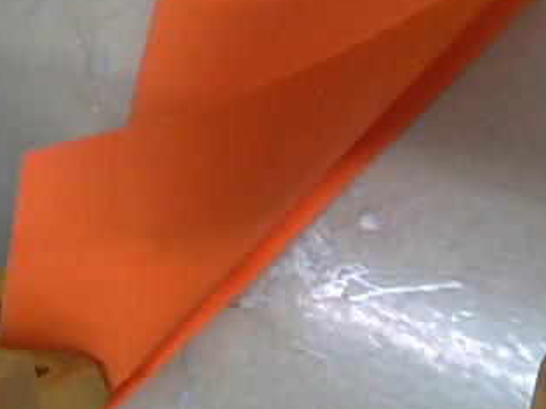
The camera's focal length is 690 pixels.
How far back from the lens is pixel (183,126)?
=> From the lens, pixel (183,126) is about 12.0 cm away.
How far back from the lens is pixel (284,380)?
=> From the lens, pixel (284,380) is about 15.5 cm away.
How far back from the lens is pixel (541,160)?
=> From the lens, pixel (541,160) is about 11.0 cm away.
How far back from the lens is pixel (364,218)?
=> From the lens, pixel (364,218) is about 13.3 cm away.
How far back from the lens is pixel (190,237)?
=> From the lens, pixel (190,237) is about 13.3 cm away.
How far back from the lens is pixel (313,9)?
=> From the lens, pixel (313,9) is about 12.7 cm away.
